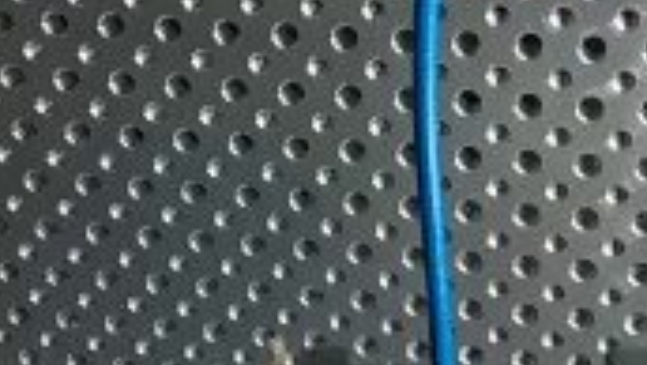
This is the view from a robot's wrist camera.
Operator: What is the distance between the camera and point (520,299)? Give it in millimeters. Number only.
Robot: 396
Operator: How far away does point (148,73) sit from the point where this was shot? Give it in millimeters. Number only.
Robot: 398
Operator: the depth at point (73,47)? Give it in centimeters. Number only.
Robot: 40.1
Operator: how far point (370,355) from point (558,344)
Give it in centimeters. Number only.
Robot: 7.2
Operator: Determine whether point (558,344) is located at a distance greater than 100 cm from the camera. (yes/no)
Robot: No
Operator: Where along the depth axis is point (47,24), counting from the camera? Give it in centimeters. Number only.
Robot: 40.3
